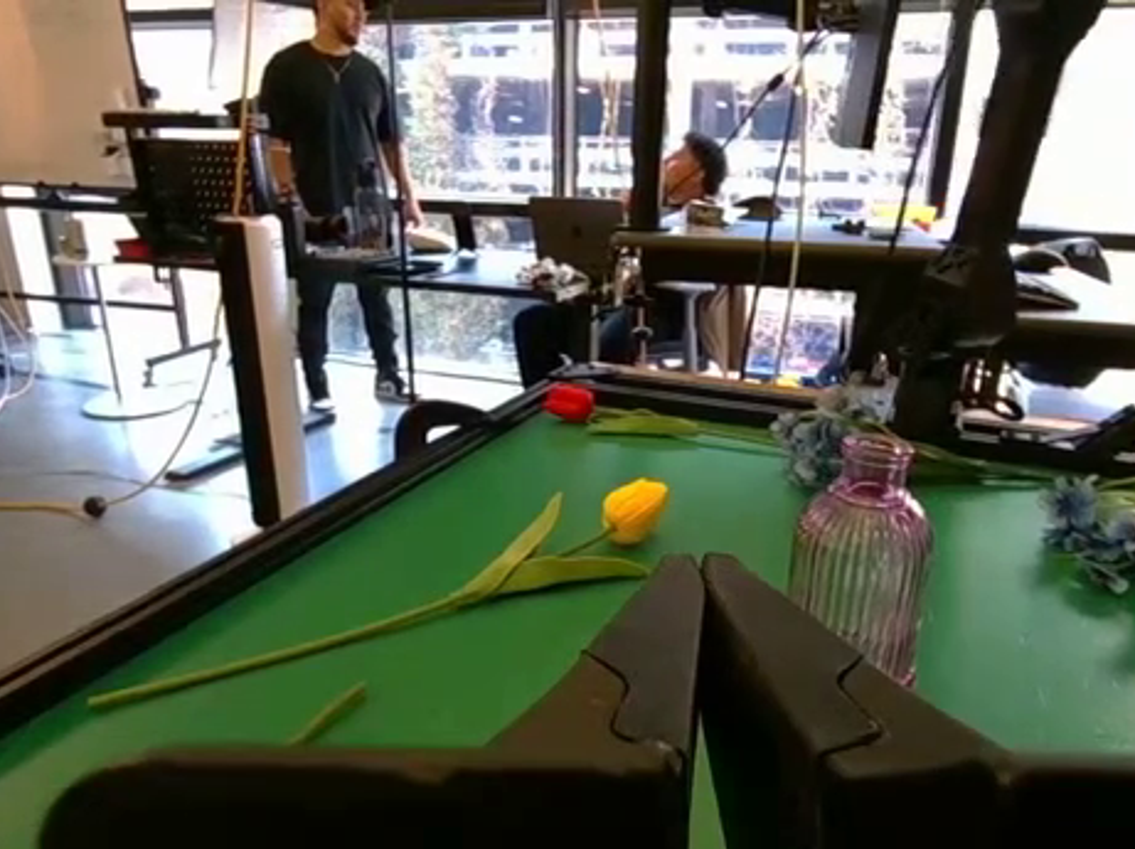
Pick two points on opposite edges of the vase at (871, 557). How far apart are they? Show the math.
Physical size ~ 5.8 cm
Edge pixels: (793, 547), (925, 564)
Apparent size = sqrt((925 - 793)**2 + (564 - 547)**2) = 133 px
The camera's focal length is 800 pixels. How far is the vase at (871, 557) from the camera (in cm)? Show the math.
Depth = focal length * physical size / apparent size = 800 * 5.8 / 133 = 34.9 cm
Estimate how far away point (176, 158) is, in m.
2.375
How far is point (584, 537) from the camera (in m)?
0.528
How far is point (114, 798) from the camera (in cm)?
3.5
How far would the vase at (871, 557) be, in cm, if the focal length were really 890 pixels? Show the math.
Depth = focal length * physical size / apparent size = 890 * 5.8 / 133 = 38.8 cm
